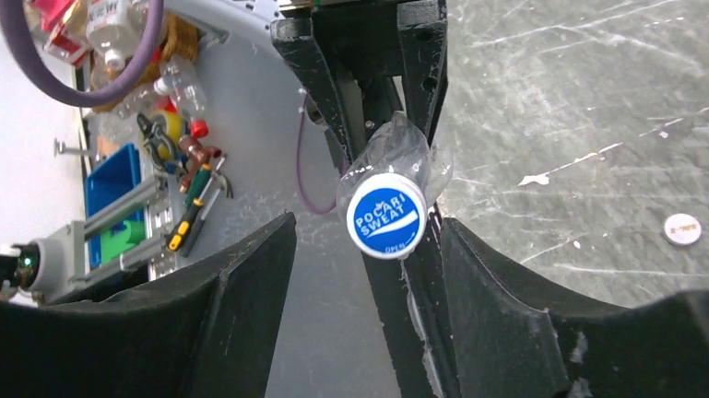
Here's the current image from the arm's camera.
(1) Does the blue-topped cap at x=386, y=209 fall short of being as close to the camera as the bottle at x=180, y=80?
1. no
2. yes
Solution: 1.
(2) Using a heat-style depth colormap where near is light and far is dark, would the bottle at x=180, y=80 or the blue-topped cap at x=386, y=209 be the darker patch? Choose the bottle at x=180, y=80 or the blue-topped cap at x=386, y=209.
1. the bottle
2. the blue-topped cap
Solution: 1.
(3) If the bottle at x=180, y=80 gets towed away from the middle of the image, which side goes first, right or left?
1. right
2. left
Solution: 2.
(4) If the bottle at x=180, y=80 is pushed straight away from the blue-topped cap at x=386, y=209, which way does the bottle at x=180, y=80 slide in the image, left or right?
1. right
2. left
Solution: 2.
